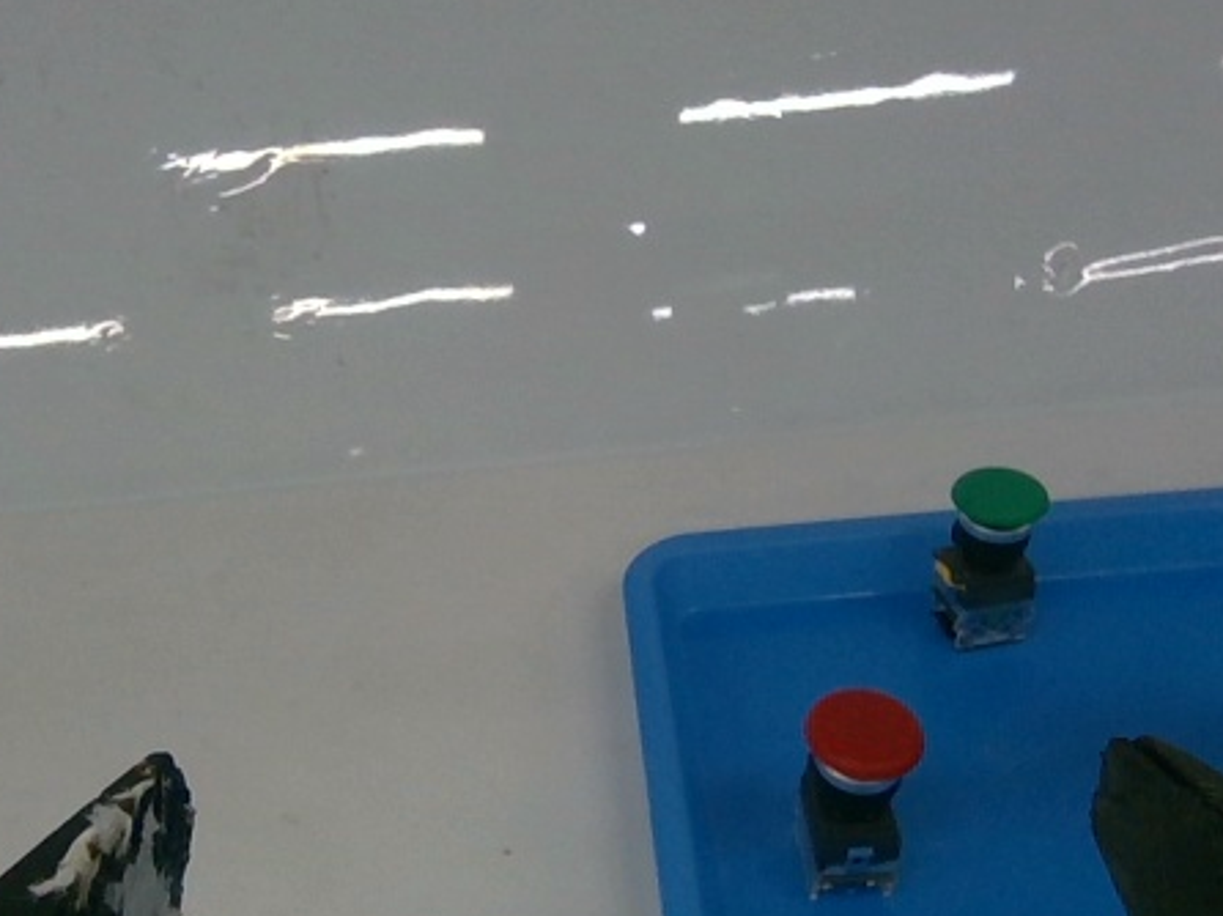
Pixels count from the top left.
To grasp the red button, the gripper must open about 4 centimetres.
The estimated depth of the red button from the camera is 36 centimetres.
